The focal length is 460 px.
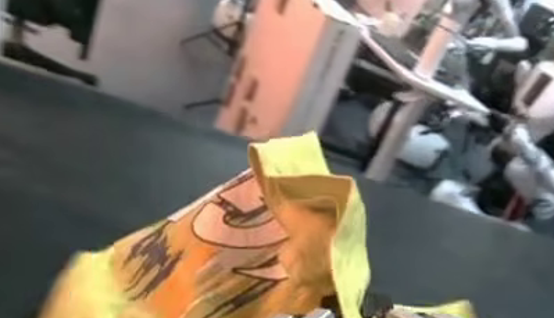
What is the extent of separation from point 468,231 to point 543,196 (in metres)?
1.571

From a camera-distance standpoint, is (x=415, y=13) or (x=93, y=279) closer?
(x=93, y=279)

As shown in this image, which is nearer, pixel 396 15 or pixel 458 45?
pixel 396 15

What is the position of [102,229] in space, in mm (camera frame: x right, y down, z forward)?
(-133, 55, 366)

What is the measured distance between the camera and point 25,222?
0.345 metres

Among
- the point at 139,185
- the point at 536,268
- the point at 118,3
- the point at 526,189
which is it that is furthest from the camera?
the point at 118,3

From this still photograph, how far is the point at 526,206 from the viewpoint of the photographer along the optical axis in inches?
78.86

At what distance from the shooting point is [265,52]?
1519 mm

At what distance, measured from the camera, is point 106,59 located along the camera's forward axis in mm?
2565

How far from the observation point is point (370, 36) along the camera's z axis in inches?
67.11

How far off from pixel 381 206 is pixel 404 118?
3.468ft

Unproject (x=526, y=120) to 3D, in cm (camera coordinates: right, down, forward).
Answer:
(98.9, -15.7, 170.9)

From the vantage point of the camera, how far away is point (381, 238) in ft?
1.681

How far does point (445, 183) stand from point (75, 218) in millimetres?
2166

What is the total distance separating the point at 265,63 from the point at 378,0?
1397 mm

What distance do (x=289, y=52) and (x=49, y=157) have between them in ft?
3.225

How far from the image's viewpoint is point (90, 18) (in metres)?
1.818

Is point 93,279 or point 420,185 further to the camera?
point 420,185

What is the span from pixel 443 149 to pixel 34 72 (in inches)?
107.66

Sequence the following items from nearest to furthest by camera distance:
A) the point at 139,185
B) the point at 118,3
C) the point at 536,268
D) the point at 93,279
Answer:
the point at 93,279 < the point at 139,185 < the point at 536,268 < the point at 118,3

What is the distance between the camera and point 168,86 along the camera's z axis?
8.508ft

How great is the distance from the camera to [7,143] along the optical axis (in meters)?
0.411

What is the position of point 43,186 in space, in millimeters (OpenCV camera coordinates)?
(-181, 23, 383)
